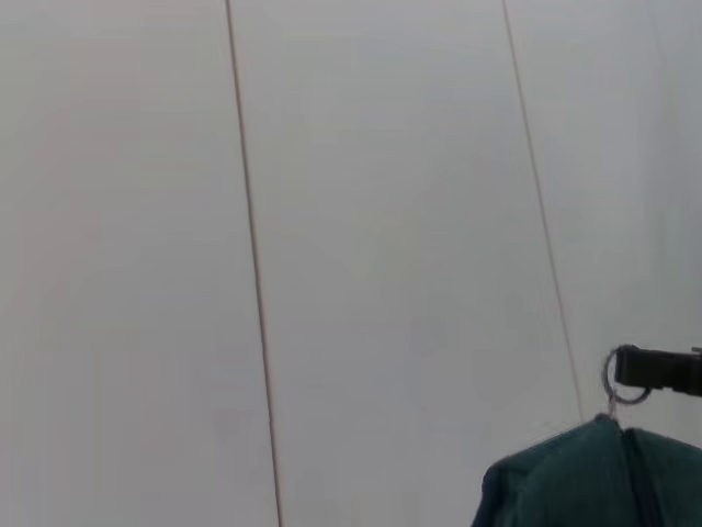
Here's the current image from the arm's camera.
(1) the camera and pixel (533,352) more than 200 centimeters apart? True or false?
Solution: False.
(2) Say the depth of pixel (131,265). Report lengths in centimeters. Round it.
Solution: Approximately 48 centimeters.
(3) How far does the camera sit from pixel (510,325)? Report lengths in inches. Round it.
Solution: Approximately 27 inches.
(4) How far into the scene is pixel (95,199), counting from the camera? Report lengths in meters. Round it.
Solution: Approximately 0.47 meters.
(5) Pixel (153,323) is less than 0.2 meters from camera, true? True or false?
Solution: False.
